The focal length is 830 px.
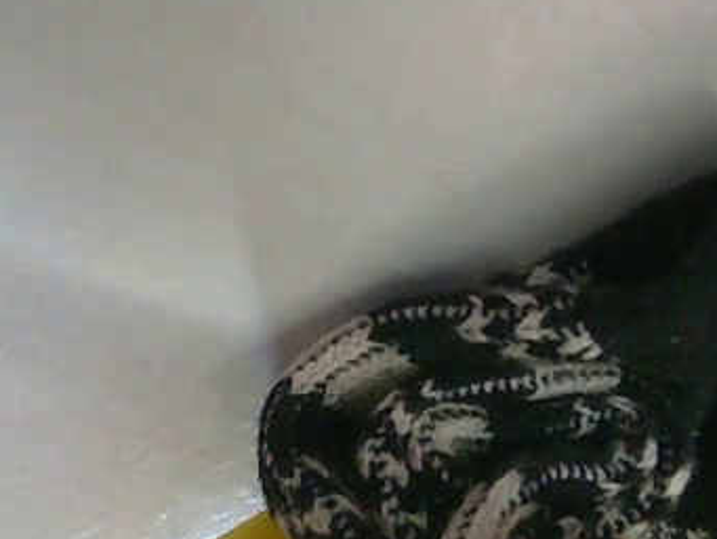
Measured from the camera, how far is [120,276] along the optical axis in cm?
7.3

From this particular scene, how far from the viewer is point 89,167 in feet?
0.216

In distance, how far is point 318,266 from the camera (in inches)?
3.00

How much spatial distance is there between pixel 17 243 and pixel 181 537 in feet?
0.150

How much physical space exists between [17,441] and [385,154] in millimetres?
47

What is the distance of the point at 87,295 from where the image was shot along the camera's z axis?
7.4 cm

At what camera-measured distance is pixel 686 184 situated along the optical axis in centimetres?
7.7

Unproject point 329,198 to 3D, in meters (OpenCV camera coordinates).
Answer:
(-0.002, -0.006, 0.072)

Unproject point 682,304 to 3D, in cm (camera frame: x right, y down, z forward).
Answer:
(3.0, 0.3, 7.6)

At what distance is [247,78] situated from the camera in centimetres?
6.3

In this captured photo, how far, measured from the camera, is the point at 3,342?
7.6cm

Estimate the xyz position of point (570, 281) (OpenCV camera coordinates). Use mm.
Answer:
(21, 1, 81)

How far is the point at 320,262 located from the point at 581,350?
0.026 metres

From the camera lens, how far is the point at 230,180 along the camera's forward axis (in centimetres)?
6.9

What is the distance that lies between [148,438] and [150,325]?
0.016 m

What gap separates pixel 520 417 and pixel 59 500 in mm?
51

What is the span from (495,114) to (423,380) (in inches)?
0.96

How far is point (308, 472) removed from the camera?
0.075 m
